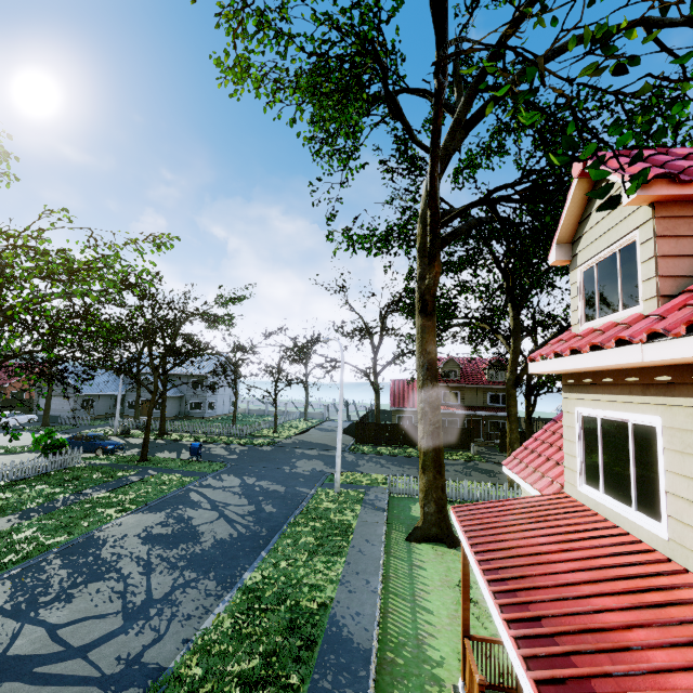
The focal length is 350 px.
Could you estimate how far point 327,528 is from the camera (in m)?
14.1

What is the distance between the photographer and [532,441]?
11.0m

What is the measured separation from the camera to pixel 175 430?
3756cm

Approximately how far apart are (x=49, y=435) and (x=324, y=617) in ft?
69.1

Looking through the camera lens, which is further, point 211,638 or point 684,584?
point 211,638

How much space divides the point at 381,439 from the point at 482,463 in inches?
395

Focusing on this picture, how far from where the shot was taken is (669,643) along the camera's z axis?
2807 mm

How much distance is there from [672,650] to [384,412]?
5340 centimetres

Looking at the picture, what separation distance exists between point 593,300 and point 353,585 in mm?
9714

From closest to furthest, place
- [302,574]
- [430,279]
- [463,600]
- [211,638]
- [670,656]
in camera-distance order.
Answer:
1. [670,656]
2. [463,600]
3. [211,638]
4. [302,574]
5. [430,279]

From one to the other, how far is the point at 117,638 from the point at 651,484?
1085cm

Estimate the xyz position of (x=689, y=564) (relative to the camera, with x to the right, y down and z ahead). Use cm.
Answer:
(363, 231, 367)

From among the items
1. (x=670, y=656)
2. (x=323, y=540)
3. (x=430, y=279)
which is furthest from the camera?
(x=430, y=279)

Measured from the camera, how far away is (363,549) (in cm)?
1235

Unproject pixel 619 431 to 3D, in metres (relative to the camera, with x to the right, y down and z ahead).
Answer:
(3.90, 1.21, 4.95)

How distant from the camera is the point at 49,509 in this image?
582 inches

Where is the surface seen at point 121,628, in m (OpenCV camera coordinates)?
(-5.30, 6.66, 8.18)

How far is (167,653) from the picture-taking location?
7.52 m

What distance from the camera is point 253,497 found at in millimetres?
17719

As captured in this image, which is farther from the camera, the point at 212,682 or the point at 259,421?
the point at 259,421

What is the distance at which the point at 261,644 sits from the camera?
762 centimetres

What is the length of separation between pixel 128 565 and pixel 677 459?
13.9 m

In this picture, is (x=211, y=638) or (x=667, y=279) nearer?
(x=667, y=279)
